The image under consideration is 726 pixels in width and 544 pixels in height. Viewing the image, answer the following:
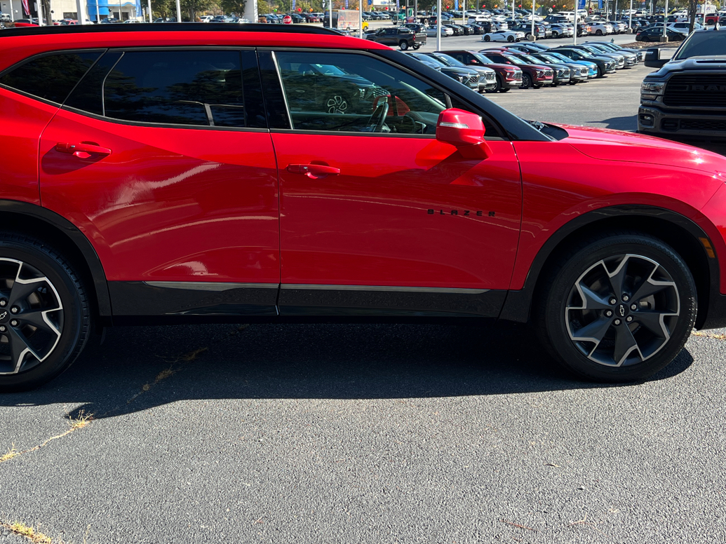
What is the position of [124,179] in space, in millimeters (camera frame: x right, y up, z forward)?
(-1115, 434, 3700)

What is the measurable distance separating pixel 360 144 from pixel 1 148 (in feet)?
5.53

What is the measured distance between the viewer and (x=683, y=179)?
4.04 metres

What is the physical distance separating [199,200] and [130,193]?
326 millimetres

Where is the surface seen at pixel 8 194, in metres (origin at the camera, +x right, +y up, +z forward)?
(-1.66, 0.36, 3.67)

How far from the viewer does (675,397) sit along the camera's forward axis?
4.15 m

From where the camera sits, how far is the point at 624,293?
4.10 m

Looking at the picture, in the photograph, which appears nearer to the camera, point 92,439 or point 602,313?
point 92,439

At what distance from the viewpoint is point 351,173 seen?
3753 mm

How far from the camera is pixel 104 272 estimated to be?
12.5ft

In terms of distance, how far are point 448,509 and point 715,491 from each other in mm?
1060

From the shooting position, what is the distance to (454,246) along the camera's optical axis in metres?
3.89

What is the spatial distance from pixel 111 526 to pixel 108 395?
1191 millimetres

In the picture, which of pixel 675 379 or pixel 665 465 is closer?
pixel 665 465

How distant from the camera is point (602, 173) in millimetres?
3940

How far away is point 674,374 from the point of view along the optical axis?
14.6 feet

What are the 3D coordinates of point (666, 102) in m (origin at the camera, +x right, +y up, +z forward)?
(4.20, 2.36, 11.57)

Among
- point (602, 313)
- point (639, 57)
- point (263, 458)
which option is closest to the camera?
point (263, 458)

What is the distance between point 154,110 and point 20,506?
187cm

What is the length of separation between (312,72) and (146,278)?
4.20 feet

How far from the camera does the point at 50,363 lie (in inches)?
152

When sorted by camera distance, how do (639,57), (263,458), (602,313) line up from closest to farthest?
1. (263,458)
2. (602,313)
3. (639,57)

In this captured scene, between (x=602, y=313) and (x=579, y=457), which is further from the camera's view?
(x=602, y=313)
